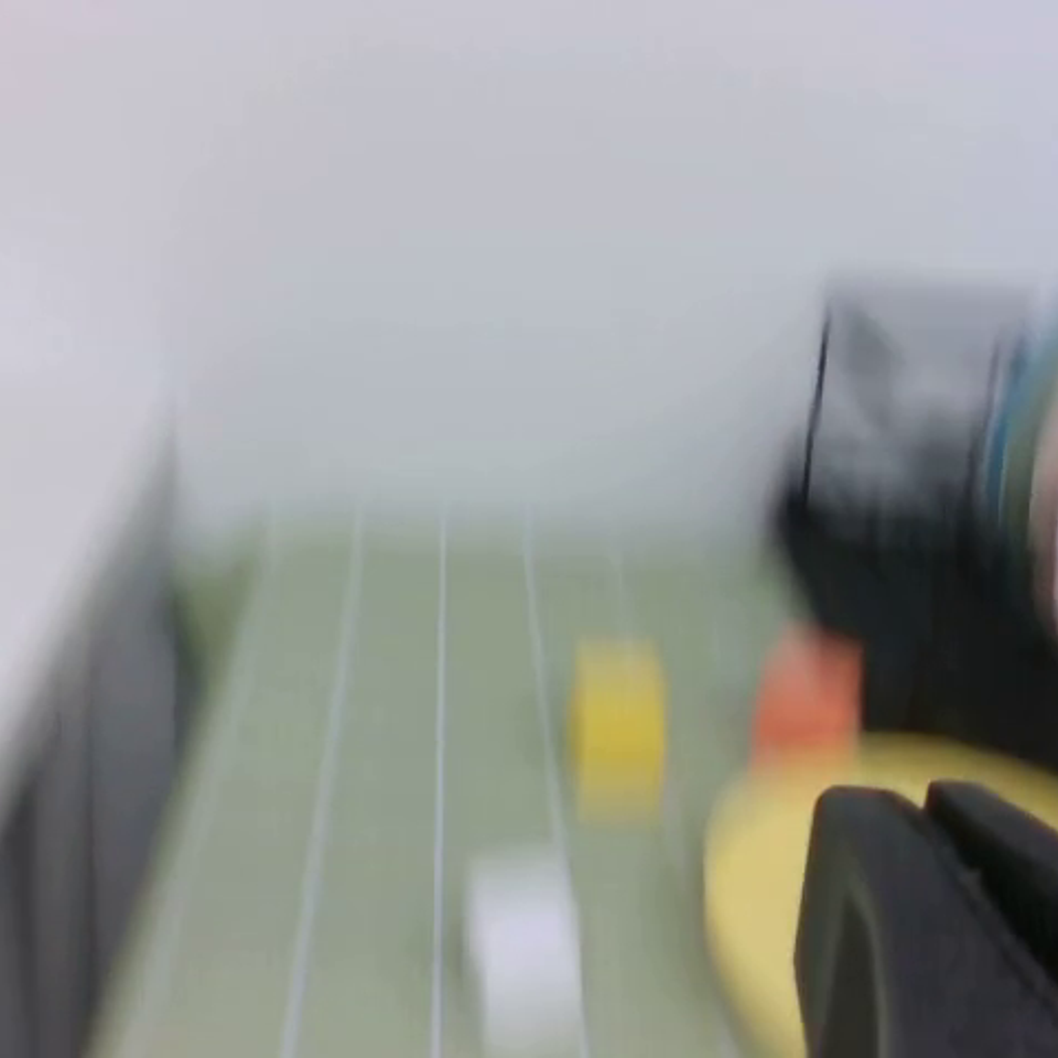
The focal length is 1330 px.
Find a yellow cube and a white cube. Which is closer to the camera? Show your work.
Yellow cube: at (616, 737), depth ≈ 59.1 cm
White cube: at (523, 926), depth ≈ 45.8 cm
Depths: 45.8 < 59.1
Closer: white cube
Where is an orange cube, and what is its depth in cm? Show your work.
Pixel: (807, 704)
Edges: (759, 694), (858, 699)
Apparent span = √((858 - 759)² + (699 - 694)²) = 99 px
True span ≈ 4.3 cm
Distance = focal length × true span / apparent span = 1330 × 4.3 / 99 = 57.8 cm
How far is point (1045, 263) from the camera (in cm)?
78.4
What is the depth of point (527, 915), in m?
0.461
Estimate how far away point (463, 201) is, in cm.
79.2
